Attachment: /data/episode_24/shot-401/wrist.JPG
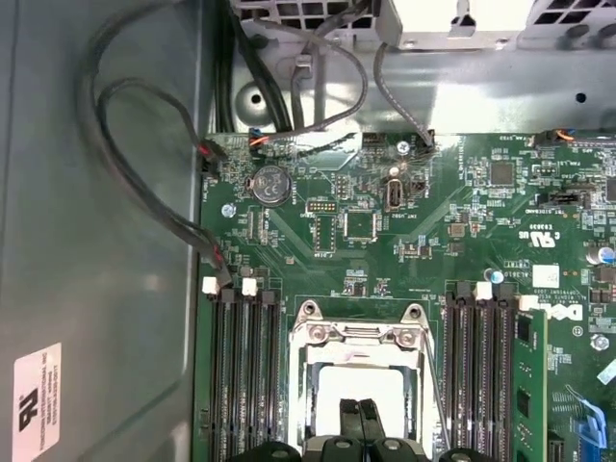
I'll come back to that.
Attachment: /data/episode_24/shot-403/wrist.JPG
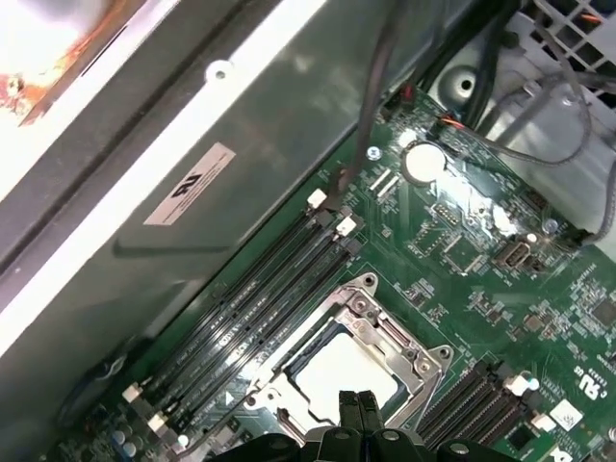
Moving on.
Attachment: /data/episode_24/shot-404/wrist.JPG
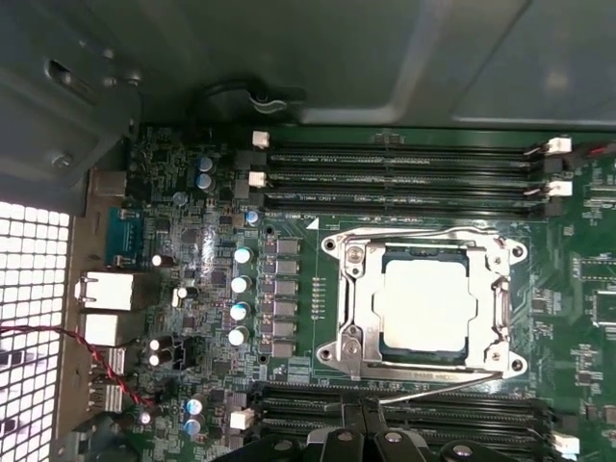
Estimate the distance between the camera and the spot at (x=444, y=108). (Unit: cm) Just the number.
17.9

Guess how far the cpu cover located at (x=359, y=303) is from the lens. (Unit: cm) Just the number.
18.9

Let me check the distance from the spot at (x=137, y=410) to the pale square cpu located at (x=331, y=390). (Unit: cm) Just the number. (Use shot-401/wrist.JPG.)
9.1

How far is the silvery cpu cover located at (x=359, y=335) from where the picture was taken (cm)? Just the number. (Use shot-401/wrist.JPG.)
19.7

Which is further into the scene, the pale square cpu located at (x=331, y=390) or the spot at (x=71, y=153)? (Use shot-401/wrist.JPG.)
pale square cpu located at (x=331, y=390)

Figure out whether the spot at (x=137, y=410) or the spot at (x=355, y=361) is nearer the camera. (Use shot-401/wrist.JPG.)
spot at (x=137, y=410)

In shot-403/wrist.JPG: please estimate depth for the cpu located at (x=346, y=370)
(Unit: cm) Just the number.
20.0

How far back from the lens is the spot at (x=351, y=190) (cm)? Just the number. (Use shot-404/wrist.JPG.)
19.9

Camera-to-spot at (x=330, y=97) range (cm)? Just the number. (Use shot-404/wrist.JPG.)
18.1

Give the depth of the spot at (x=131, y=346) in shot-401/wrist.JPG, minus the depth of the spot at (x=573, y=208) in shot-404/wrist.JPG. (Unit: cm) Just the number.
-3.9

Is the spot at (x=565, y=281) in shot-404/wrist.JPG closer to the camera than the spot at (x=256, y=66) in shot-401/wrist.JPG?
yep

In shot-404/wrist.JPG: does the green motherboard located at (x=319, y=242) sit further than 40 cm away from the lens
nope

